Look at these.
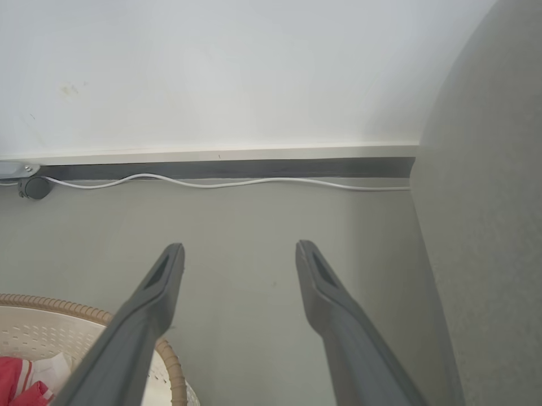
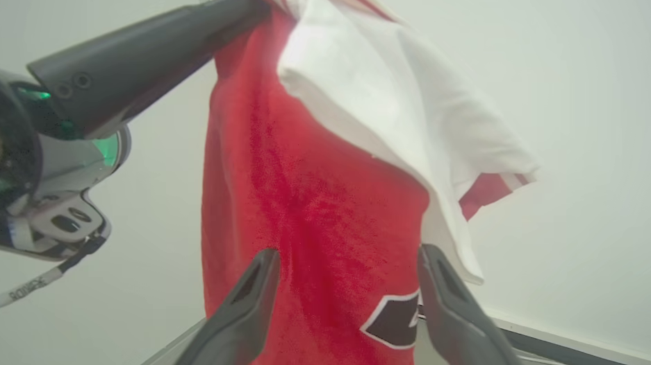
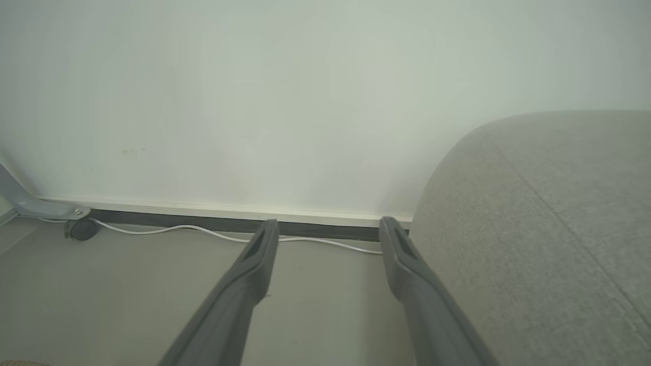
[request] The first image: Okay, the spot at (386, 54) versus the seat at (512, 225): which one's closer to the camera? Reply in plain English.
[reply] The nearer one is the seat at (512, 225).
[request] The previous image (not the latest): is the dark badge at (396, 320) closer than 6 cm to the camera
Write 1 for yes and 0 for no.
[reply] 0
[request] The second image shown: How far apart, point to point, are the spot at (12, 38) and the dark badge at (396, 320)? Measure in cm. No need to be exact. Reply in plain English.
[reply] 75 cm or so.
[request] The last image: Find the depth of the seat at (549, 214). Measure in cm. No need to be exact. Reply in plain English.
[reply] Looks like 13 cm.
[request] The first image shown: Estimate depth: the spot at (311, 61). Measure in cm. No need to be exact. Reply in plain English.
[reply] Its depth is about 39 cm.
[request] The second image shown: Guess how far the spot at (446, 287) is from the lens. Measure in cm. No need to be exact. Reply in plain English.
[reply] The spot at (446, 287) sits about 8 cm away.
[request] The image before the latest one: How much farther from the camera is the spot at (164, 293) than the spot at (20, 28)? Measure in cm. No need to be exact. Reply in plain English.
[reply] I'd say 19 cm.
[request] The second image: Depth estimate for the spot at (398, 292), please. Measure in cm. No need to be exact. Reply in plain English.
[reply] Roughly 13 cm.
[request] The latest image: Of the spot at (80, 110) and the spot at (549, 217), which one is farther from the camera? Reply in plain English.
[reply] I'd go with the spot at (80, 110).
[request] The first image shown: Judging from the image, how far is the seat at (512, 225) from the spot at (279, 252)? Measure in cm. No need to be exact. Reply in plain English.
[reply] I get 29 cm.
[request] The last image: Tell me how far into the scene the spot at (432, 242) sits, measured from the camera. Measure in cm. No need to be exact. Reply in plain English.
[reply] Roughly 24 cm from the viewpoint.
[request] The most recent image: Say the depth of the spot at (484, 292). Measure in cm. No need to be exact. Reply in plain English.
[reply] The camera is 15 cm from the spot at (484, 292).
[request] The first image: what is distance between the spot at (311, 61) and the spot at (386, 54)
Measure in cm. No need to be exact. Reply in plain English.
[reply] Roughly 10 cm in a straight line.
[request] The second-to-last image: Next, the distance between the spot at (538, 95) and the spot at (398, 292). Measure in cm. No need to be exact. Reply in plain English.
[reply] Best guess: 47 cm.
